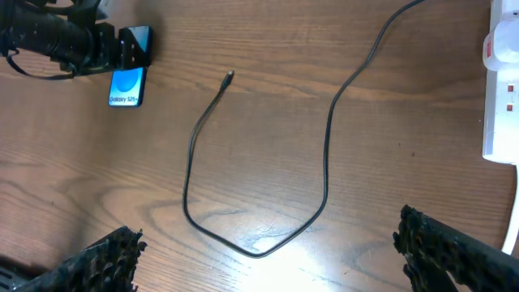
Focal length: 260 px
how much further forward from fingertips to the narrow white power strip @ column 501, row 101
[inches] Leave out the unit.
8
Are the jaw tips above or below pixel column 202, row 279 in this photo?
above
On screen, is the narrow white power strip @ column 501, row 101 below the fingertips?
no
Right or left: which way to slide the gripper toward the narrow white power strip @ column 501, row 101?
right
